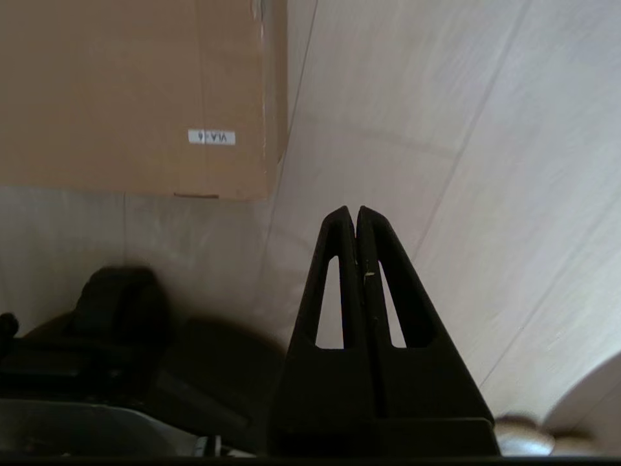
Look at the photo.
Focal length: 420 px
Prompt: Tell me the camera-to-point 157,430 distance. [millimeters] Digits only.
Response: 425

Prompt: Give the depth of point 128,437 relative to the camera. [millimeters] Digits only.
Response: 433

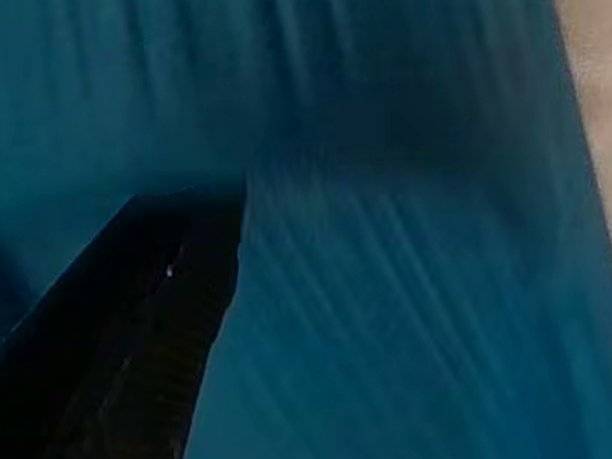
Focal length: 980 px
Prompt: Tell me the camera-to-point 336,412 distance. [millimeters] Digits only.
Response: 168

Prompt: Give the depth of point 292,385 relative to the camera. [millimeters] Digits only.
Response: 165

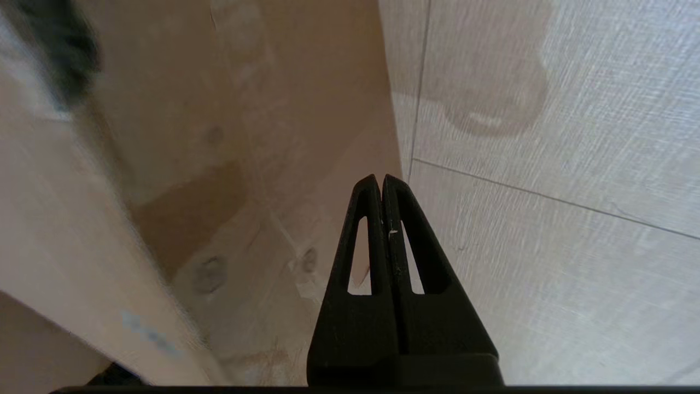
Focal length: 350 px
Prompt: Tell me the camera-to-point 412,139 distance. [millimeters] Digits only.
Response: 202

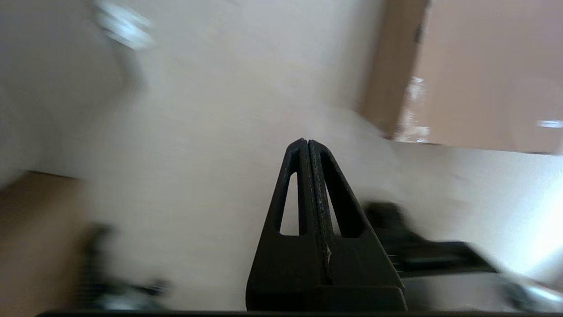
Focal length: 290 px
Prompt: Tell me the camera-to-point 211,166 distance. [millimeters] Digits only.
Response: 528

